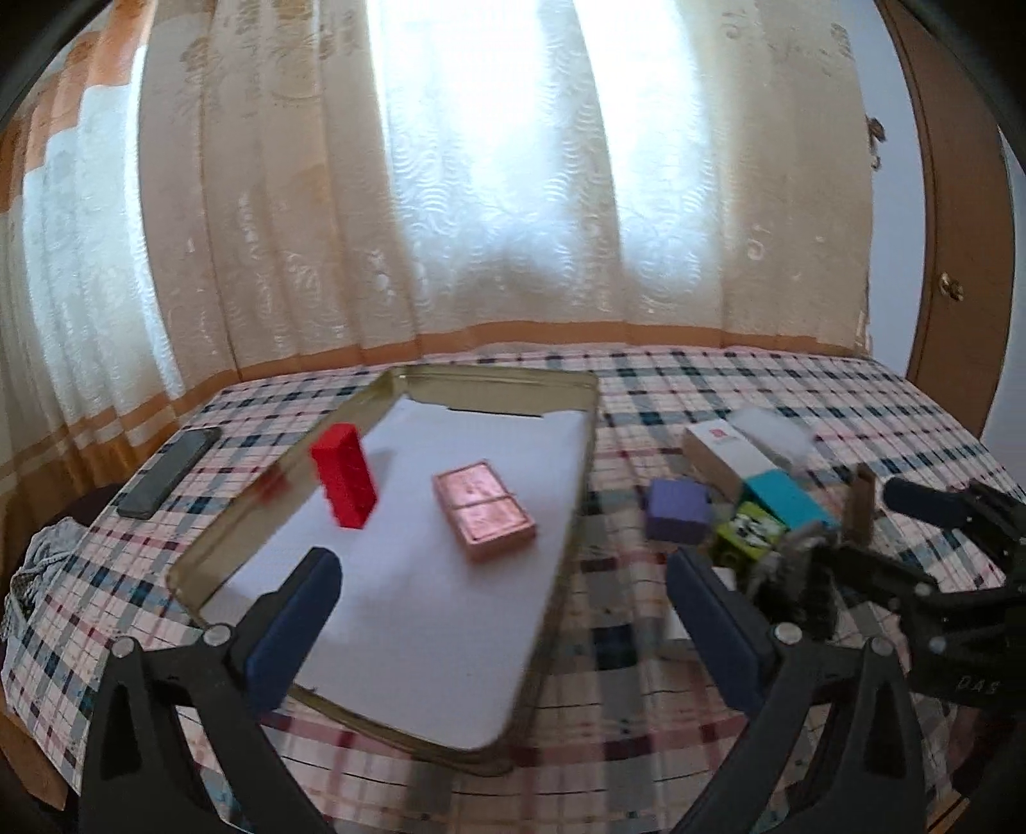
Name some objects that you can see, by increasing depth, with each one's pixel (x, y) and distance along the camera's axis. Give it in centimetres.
- shallow tray: [424, 650]; 16.6 cm
- green box: [753, 532]; 17.7 cm
- red block: [337, 455]; 21.4 cm
- purple box: [679, 510]; 21.5 cm
- pink box: [488, 521]; 21.9 cm

